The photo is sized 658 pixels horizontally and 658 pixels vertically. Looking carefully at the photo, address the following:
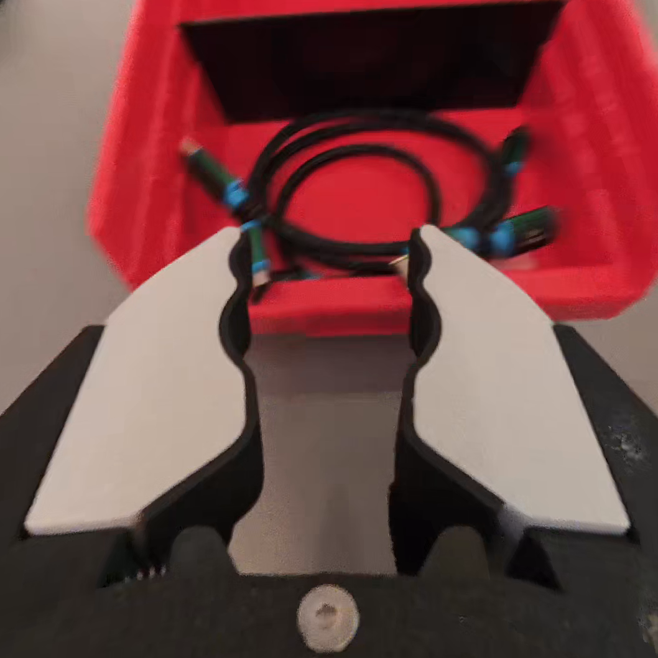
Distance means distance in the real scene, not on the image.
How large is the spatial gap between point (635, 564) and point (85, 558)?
0.206 ft

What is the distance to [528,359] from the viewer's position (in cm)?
8.5

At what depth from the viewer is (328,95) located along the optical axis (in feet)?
0.94

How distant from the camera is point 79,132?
0.32 meters

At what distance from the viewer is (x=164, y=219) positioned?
0.22m

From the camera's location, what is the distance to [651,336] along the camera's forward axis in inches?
9.74

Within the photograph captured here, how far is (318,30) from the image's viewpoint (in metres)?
0.24

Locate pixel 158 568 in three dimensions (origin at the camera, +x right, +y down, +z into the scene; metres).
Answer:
(-0.022, 0.030, 0.070)

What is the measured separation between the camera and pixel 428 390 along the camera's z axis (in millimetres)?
80

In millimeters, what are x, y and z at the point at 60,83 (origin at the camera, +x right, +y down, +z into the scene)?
(-189, -175, 335)

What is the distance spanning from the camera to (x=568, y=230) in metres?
0.24

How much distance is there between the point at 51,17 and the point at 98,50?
0.06 meters

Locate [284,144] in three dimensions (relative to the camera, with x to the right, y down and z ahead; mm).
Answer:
(-27, -116, 298)

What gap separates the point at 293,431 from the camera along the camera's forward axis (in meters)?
0.24
